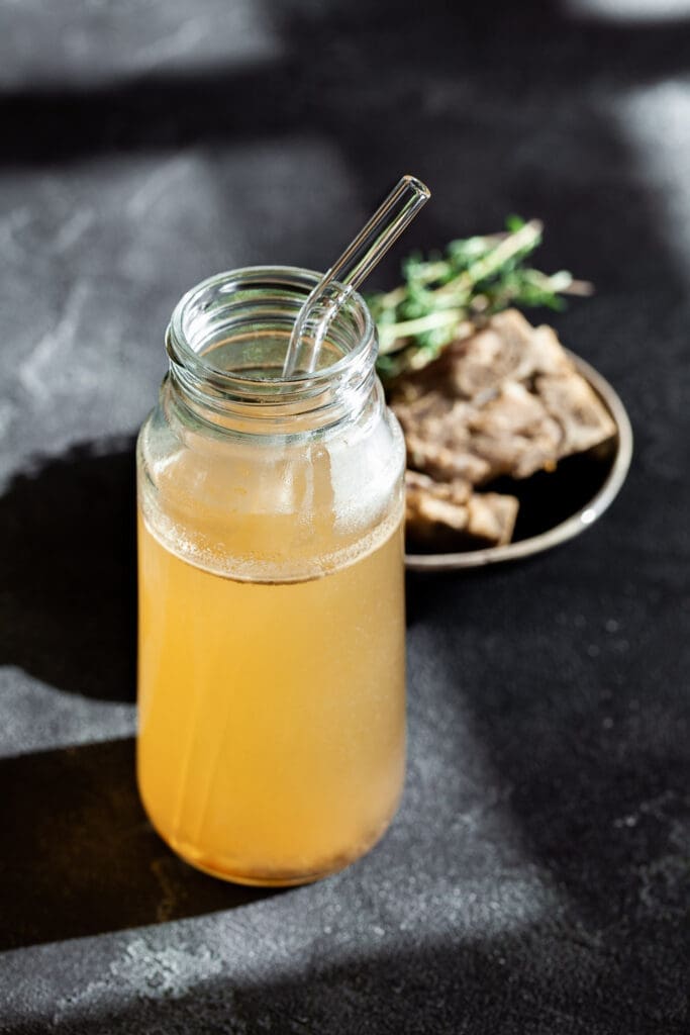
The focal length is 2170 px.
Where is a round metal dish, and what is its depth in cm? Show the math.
Pixel: (578, 513)
Endpoints: (408, 569), (630, 427)
Size in pixels = √((630 − 408)² + (569 − 427)²) = 264 px
True size ≈ 7.6 cm
Distance = focal length × true size / size in pixels = 2170 × 7.6 / 264 = 62.5 cm
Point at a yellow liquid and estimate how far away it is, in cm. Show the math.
Pixel: (271, 713)
Endpoints: (271, 585), (271, 882)
Size in pixels = 882 − 585 = 297 px
True size ≈ 7.7 cm
Distance = focal length × true size / size in pixels = 2170 × 7.7 / 297 = 56.3 cm
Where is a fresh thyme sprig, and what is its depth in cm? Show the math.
Pixel: (463, 295)
Endpoints: (380, 337), (541, 238)
Size in pixels = √((541 − 380)² + (337 − 238)²) = 189 px
True size ≈ 6.1 cm
Distance = focal length × true size / size in pixels = 2170 × 6.1 / 189 = 70.0 cm
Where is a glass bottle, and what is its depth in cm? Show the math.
Pixel: (270, 590)
Endpoints: (266, 267), (274, 884)
Size in pixels = √((274 − 266)² + (884 − 267)²) = 617 px
True size ≈ 15.3 cm
Distance = focal length × true size / size in pixels = 2170 × 15.3 / 617 = 53.8 cm
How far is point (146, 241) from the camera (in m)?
0.772
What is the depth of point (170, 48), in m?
0.861
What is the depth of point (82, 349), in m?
0.730
